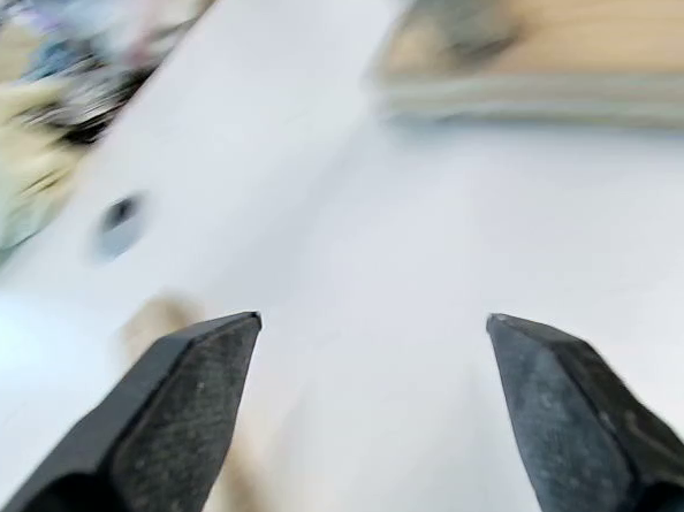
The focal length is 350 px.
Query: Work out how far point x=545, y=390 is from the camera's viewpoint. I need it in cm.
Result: 6.4
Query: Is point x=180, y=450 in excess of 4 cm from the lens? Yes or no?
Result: Yes.
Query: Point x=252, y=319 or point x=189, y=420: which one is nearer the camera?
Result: point x=189, y=420
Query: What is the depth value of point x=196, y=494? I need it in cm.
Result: 6.5
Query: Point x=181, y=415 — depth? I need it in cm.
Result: 6.2
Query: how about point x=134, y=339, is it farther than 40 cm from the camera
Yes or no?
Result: No.
